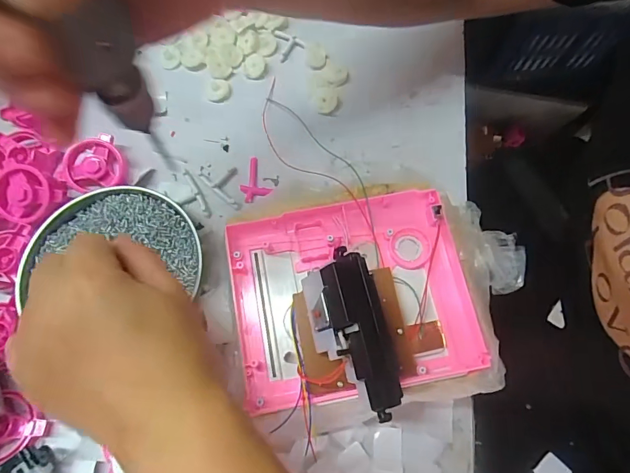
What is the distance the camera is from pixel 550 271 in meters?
0.391

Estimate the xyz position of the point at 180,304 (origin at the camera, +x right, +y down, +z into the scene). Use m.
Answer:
(-0.070, 0.036, 0.214)

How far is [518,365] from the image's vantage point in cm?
38.7

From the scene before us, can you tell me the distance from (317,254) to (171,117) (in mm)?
196

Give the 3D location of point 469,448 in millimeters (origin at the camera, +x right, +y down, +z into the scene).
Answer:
(112, 153, 295)

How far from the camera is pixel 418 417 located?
0.993 ft

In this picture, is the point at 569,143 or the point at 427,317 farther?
the point at 569,143

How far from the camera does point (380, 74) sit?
39.8 centimetres

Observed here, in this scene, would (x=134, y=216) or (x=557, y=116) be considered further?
(x=557, y=116)

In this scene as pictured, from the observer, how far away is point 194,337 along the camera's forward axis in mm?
206

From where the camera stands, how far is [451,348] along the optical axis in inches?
11.38

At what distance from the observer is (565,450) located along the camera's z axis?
355 mm

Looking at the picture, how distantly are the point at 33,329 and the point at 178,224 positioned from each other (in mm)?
155

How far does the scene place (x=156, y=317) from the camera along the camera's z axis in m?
0.200

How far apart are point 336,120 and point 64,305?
0.899 ft

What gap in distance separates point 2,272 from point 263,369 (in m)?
0.221

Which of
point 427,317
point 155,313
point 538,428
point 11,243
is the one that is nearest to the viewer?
point 155,313

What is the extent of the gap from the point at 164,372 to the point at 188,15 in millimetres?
163

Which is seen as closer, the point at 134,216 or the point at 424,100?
the point at 134,216

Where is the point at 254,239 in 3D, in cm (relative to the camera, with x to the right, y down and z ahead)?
(-4.5, 0.2, 30.7)

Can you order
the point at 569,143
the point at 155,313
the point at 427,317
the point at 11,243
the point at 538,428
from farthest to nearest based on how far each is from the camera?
the point at 569,143 > the point at 538,428 > the point at 11,243 > the point at 427,317 > the point at 155,313

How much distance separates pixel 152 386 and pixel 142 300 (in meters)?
0.041

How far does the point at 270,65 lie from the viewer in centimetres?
40.0
